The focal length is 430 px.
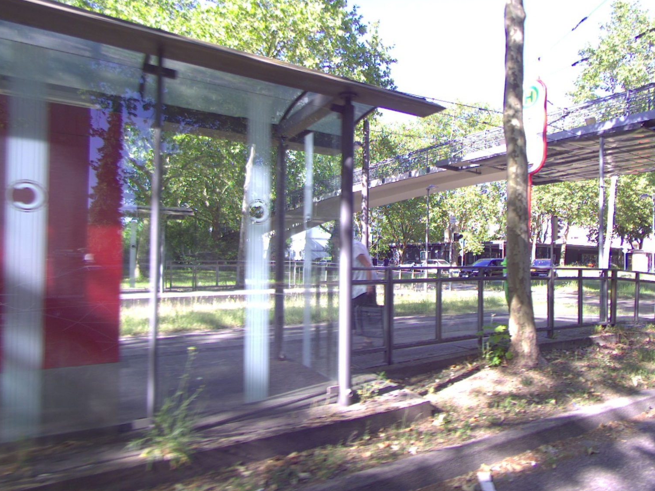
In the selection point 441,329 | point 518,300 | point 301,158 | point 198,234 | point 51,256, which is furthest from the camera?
point 198,234

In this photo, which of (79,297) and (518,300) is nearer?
(79,297)

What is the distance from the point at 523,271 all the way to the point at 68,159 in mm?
4388

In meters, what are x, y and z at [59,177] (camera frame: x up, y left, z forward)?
(0.39, 1.58, 2.64)

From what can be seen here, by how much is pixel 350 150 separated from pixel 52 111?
193 cm

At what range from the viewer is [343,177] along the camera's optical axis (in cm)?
327

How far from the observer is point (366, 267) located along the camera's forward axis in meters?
5.14

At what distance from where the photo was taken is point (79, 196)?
2.68m

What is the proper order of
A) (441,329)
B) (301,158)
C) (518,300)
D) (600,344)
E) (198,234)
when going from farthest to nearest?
(198,234) > (600,344) > (441,329) > (518,300) > (301,158)

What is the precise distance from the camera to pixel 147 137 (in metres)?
2.66

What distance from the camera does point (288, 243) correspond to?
5017 cm

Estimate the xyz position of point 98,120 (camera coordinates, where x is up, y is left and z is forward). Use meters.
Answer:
(0.74, 1.40, 2.73)

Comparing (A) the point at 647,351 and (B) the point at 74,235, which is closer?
(B) the point at 74,235

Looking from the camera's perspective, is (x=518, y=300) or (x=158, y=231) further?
(x=518, y=300)

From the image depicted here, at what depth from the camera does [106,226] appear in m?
2.73

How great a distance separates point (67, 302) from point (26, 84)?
1192 millimetres

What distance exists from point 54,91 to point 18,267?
0.97m

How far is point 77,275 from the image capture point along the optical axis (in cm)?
265

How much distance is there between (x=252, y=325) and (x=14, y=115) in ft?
21.2

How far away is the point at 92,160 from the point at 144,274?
74cm

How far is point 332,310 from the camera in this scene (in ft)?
10.3

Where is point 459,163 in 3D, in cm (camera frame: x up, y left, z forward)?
(349, -588, 1870)

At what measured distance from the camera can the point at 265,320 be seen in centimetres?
901
